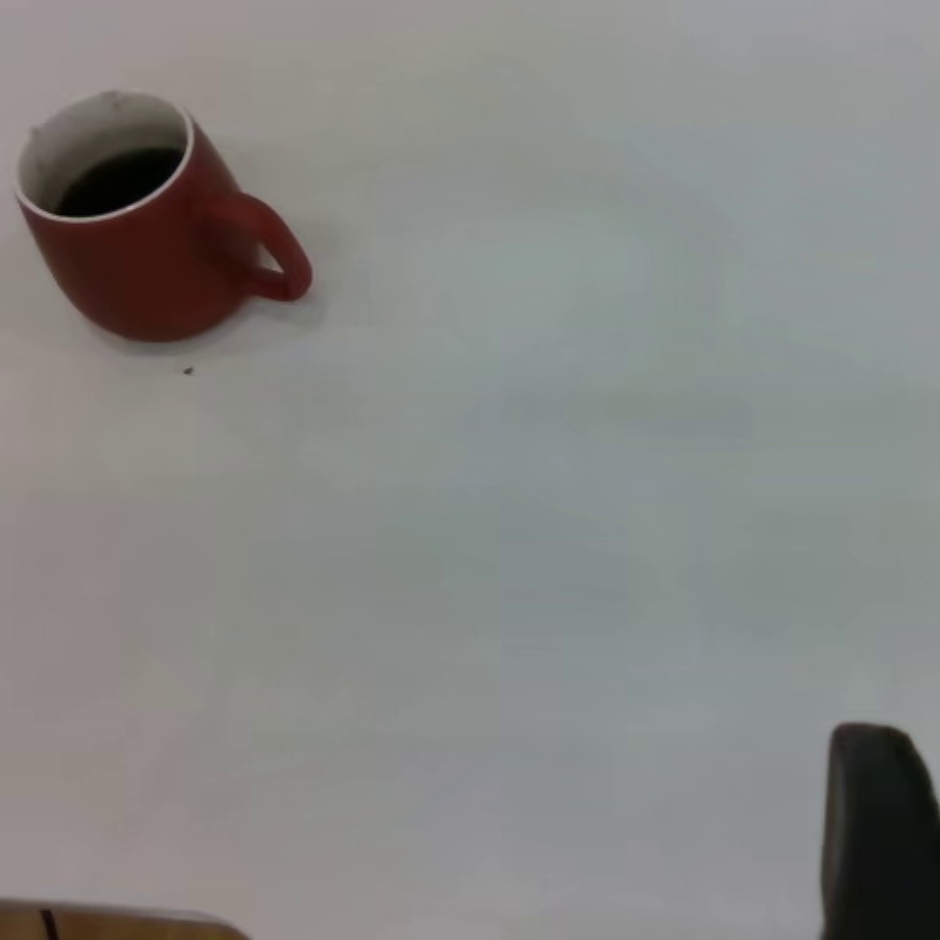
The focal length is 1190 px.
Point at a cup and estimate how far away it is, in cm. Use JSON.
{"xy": [140, 232], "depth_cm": 51.6}
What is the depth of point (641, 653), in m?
0.499
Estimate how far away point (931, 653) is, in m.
0.498
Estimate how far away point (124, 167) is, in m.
0.577
